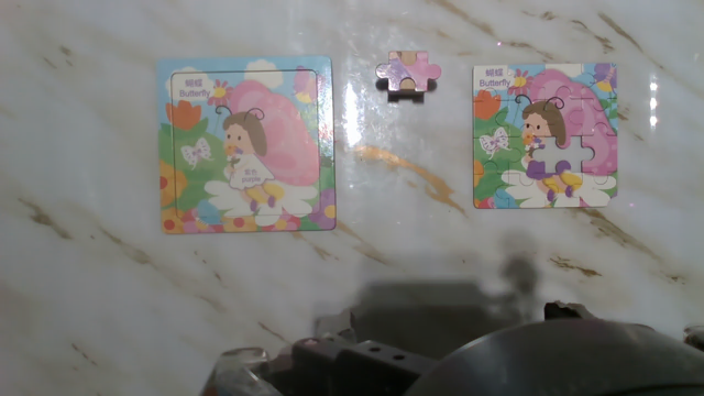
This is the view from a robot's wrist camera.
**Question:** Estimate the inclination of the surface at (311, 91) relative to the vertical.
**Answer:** Approx. 89°

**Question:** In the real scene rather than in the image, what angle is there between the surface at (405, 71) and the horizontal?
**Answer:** Approx. 2°

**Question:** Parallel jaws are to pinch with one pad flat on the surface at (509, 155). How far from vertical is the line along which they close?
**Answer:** Approx. 2°

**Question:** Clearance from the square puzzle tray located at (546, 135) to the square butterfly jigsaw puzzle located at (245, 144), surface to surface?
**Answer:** Approx. 11.8cm

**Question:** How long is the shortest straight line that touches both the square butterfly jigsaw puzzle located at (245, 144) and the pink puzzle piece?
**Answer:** Approx. 4.2cm

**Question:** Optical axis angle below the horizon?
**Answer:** Approx. 89°

